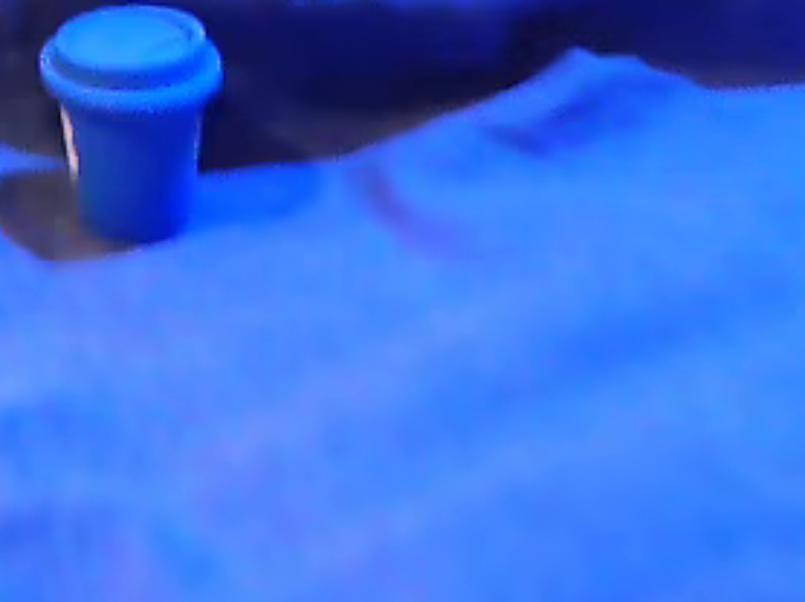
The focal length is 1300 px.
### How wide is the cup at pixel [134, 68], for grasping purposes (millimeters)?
Best guess: 29 millimeters.

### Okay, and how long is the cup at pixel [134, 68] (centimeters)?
Roughly 4.7 centimeters at its longest.

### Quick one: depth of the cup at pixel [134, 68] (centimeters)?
Maybe 25.3 centimeters.

